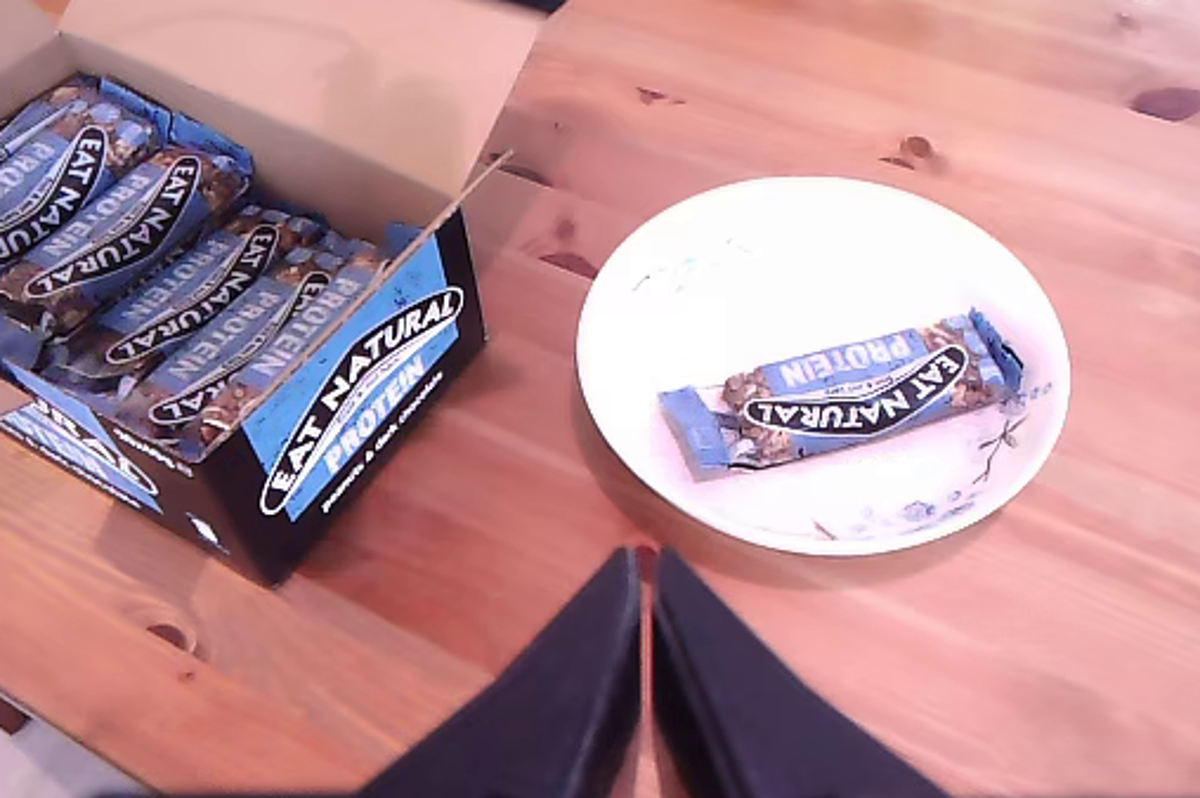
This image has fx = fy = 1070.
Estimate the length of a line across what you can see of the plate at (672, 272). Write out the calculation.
Physical size ≈ 19.4 cm
Edges: (577, 367), (1071, 367)
Size in pixels = 1071 − 577 = 494 px
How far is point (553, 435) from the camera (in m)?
0.452
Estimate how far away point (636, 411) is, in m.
0.443
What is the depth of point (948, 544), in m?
0.414
